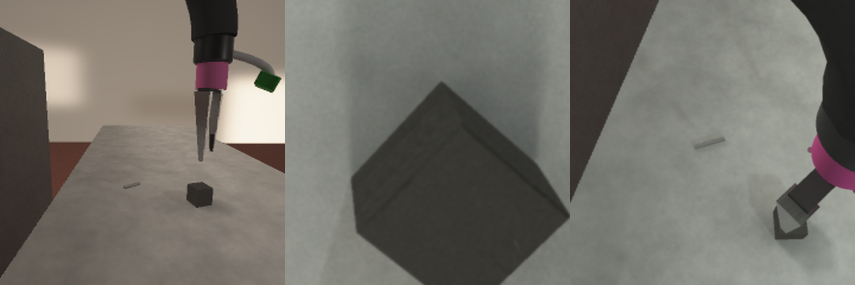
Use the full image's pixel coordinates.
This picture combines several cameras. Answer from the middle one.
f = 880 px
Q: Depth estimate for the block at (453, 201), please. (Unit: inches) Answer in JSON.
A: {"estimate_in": 7.8}
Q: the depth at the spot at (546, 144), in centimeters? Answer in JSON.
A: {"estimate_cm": 23.5}
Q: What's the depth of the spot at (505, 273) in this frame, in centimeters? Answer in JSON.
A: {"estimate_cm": 20.7}
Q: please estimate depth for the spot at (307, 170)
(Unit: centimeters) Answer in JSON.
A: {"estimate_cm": 22.9}
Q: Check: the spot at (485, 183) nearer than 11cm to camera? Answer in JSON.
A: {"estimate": false}
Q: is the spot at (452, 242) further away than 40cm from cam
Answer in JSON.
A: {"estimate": false}
